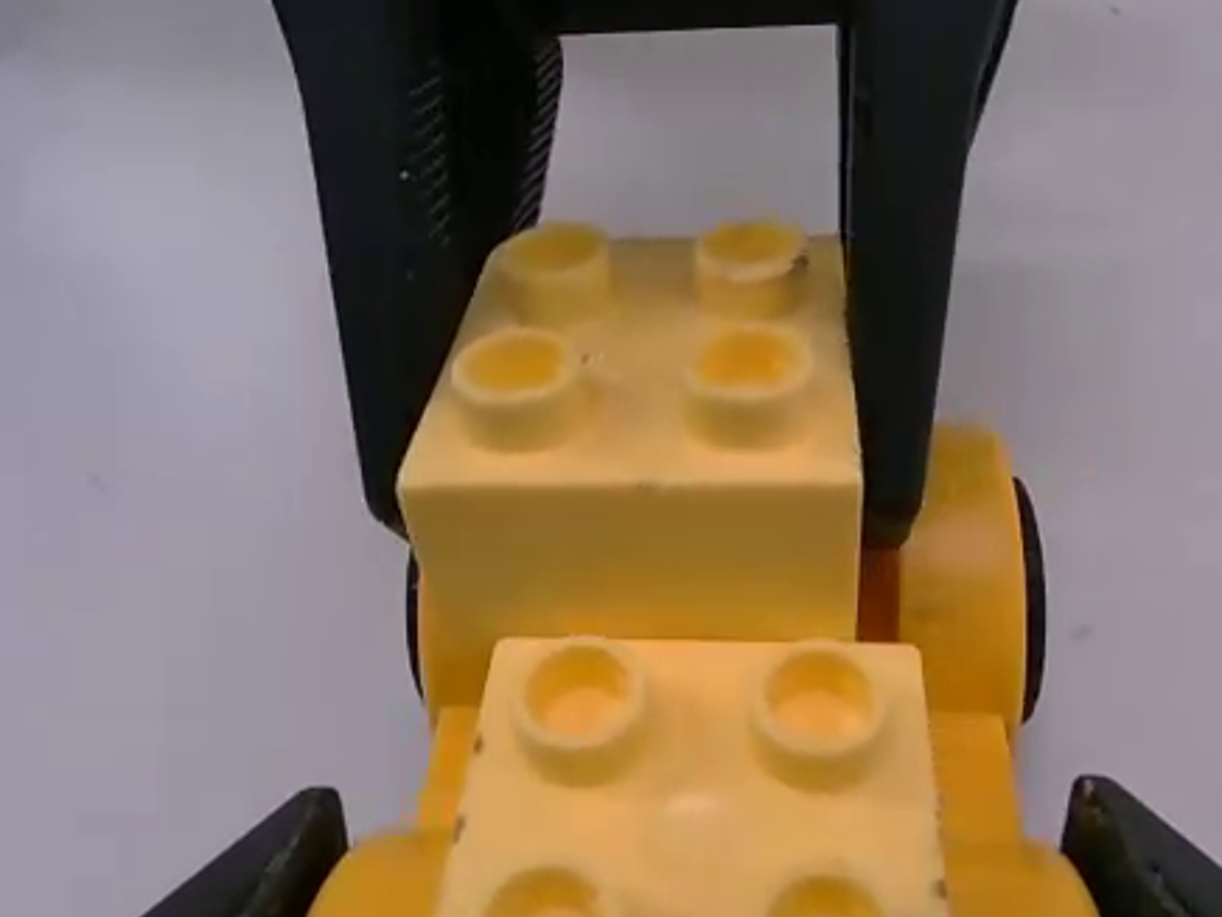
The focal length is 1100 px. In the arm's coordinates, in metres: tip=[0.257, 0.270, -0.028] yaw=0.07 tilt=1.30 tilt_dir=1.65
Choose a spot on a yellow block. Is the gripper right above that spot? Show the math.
Yellow block: pixel (962, 579)
Going straight down, the gripper lands at: (709, 847)
Gap right in the image ≈ 0.023 m
Gap up in the image ≈ 0.017 m
Image right, in the arm's axes = (cos(yaw), sin(yaw)) = (cos(0.07), sin(0.07)) = (0.998, 0.070)
Image up, in the arm's axes = (-sin(yaw), cos(yaw)) = (-0.070, 0.998)
Move = gap right * image right + gap up * image up = 0.023 * (0.998, 0.070) + 0.017 * (-0.070, 0.998) = (0.022, 0.019) m
Target = tip + move = (0.257, 0.270) + (0.022, 0.019) = (0.279, 0.289) m
Length of the move = sqrt(0.022^2 + 0.019^2) = 0.029 m
Lined up (within 0.02 m)? 0.029 >= 0.02, so no
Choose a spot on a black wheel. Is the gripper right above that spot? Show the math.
Black wheel: pixel (1024, 503)
Going straight down, the gripper lands at: (709, 847)
Gap right in the image ≈ 0.032 m
Gap up in the image ≈ 0.031 m
Image right, in the arm's axes = (cos(yaw), sin(yaw)) = (cos(0.07), sin(0.07)) = (0.998, 0.070)
Image up, in the arm's axes = (-sin(yaw), cos(yaw)) = (-0.070, 0.998)
Move = gap right * image right + gap up * image up = 0.032 * (0.998, 0.070) + 0.031 * (-0.070, 0.998) = (0.030, 0.033) m
Target = tip + move = (0.257, 0.270) + (0.030, 0.033) = (0.287, 0.303) m
Length of the move = sqrt(0.030^2 + 0.033^2) = 0.045 m
Lined up (within 0.02 m)? 0.045 >= 0.02, so no
